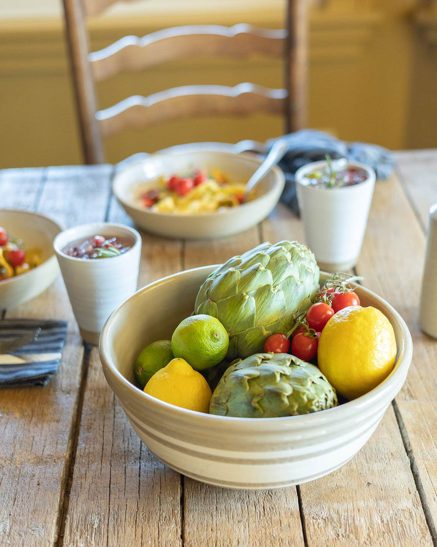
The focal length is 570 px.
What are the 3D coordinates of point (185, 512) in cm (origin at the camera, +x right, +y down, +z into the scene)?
(-3, 23, 55)

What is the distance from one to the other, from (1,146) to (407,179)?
2074 mm

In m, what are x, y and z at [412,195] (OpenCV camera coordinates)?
(0.41, -0.17, 1.22)

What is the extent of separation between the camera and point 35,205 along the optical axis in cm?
124

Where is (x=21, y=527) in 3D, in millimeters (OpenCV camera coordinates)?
(-187, 240, 544)

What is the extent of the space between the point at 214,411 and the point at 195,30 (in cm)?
131

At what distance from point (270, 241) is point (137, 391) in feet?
1.98

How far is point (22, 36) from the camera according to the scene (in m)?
2.43

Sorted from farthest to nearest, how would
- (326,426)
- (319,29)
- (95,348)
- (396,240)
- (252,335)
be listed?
1. (319,29)
2. (396,240)
3. (95,348)
4. (252,335)
5. (326,426)

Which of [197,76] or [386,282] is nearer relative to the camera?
[386,282]

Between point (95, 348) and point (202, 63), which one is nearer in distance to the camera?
point (95, 348)

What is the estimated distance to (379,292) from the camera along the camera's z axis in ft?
2.99

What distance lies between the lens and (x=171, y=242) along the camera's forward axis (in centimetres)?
109

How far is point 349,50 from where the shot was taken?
255cm

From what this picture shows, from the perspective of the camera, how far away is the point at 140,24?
243 cm

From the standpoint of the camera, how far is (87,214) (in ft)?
3.90

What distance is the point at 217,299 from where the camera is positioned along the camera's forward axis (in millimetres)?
621

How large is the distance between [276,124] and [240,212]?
177cm

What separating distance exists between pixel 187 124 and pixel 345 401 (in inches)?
90.0

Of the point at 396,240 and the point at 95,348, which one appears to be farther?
the point at 396,240

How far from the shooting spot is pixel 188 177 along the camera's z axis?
1.24m

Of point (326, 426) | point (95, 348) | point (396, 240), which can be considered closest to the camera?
point (326, 426)

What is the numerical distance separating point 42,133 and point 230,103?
1.35 metres
